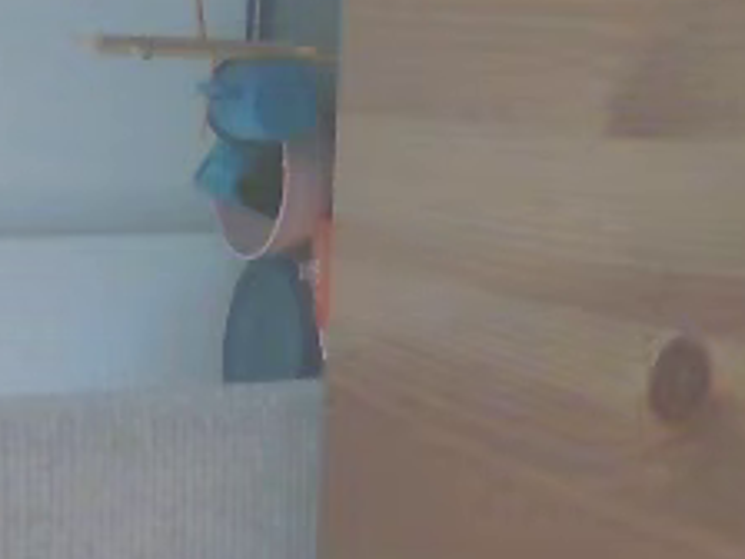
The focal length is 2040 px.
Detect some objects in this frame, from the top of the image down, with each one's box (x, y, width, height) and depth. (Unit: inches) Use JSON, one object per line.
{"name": "blue plastic bag", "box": [200, 60, 123, 83], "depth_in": 72.1}
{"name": "pink bucket", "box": [213, 136, 120, 124], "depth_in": 74.5}

